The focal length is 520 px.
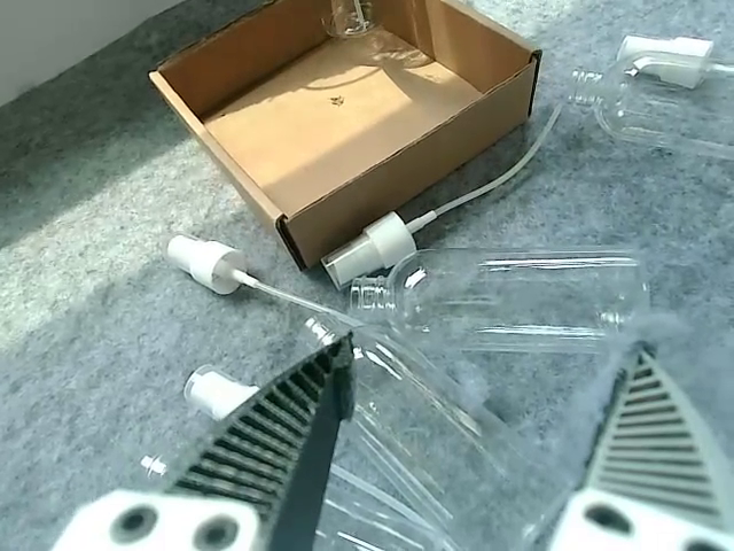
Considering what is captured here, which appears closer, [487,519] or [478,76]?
[487,519]

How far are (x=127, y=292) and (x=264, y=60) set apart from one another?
170 mm

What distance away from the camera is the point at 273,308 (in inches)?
9.80

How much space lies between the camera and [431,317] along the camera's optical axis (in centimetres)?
23.2

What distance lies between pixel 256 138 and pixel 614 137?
19.9cm

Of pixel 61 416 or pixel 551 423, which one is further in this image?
pixel 61 416

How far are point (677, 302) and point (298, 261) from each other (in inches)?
6.57

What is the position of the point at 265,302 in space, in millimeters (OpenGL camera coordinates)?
(-49, -14, -252)

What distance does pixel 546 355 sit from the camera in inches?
8.44

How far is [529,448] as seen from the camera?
0.647 feet

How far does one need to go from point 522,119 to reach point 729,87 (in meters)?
0.110

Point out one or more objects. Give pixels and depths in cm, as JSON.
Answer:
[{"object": "box", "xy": [344, 116], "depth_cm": 30.9}]

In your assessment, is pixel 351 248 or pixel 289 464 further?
pixel 351 248

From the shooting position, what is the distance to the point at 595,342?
8.41 inches

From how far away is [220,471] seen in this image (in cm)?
8.8

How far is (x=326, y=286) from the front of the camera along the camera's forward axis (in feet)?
0.820

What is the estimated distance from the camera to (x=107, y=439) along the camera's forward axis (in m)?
0.229

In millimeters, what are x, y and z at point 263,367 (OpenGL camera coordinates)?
(-47, -42, -234)
